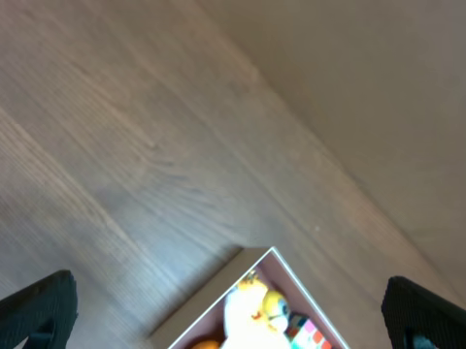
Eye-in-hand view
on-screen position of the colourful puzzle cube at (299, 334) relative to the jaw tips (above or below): below
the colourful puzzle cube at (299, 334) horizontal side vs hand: right
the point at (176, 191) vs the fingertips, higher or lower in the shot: higher
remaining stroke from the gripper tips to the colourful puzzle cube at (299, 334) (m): 0.231
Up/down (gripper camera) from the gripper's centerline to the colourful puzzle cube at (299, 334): down
